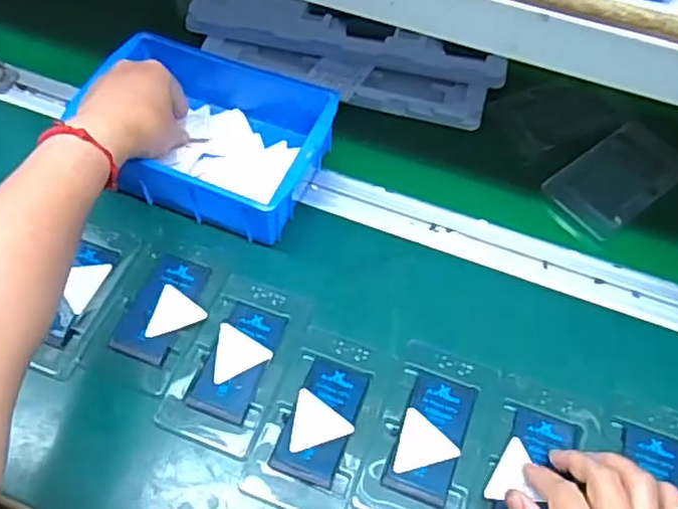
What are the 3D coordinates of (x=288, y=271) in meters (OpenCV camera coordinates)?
(-0.040, 0.013, 0.527)

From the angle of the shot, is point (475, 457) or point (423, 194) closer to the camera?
point (475, 457)

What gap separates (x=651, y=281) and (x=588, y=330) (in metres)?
0.078

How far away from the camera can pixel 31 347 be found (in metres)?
0.380

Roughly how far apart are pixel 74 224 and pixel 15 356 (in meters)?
0.094

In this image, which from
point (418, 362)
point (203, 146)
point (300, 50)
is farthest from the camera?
point (300, 50)

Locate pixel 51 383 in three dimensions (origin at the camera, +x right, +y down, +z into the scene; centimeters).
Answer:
(-20.9, 9.4, 47.9)

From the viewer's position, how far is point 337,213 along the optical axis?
57.0cm

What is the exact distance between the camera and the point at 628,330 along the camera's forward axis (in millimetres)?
512

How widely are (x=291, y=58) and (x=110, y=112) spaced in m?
0.245

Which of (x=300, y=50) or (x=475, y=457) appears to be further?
(x=300, y=50)

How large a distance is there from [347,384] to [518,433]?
126 millimetres

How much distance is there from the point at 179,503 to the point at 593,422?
0.292 metres

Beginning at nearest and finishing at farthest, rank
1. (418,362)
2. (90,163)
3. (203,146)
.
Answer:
(90,163) < (418,362) < (203,146)

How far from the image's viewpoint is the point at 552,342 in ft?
1.639

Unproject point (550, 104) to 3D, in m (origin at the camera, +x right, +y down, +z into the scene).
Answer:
(0.197, -0.140, 0.612)

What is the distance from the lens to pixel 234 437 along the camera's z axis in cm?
46.4

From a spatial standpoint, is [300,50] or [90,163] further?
[300,50]

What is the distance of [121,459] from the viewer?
0.459 m

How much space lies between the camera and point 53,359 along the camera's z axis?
19.15 inches

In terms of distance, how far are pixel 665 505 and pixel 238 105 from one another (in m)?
0.458

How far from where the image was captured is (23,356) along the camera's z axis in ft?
1.220

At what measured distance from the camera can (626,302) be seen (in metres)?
0.525
